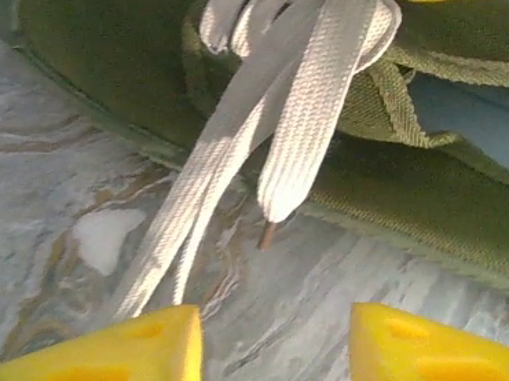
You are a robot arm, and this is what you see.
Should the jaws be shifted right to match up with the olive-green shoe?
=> No.
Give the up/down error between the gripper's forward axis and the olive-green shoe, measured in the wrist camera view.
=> Up: 3.9 cm.
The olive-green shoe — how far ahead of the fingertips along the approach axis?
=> 7.4 cm.
